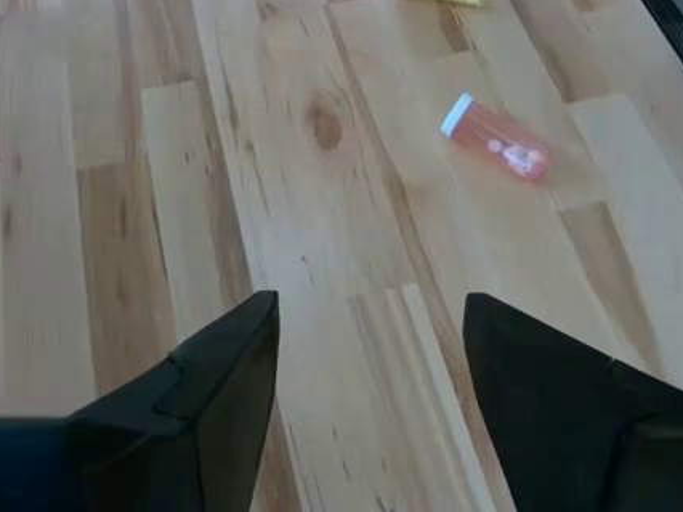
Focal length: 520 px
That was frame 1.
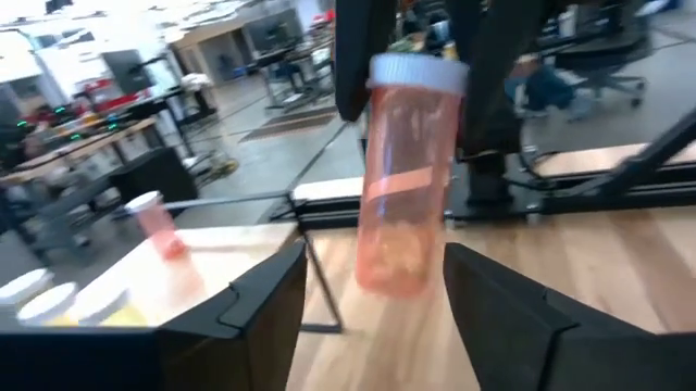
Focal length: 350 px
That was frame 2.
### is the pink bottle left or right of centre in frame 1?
right

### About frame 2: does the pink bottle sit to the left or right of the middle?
left

